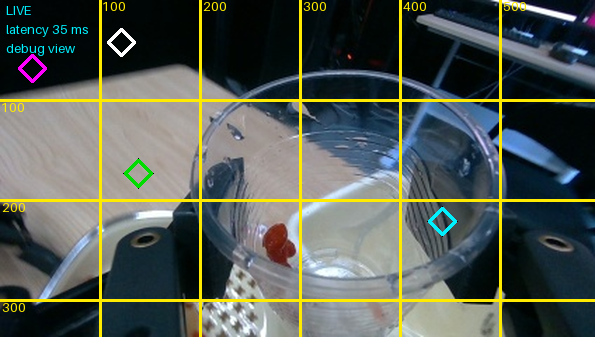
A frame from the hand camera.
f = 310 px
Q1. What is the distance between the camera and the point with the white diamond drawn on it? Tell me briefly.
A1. 1162 mm, roughly.

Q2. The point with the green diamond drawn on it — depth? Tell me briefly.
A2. Around 430 mm.

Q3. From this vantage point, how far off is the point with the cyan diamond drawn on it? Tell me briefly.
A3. I'd estimate 93 mm.

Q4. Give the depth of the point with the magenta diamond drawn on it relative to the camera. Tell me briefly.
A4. 951 mm or so.

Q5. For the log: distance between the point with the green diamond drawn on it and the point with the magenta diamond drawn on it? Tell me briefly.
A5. Straight line: 861 mm.

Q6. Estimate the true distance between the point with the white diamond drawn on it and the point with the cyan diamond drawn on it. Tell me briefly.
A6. It comes to 1381 mm.

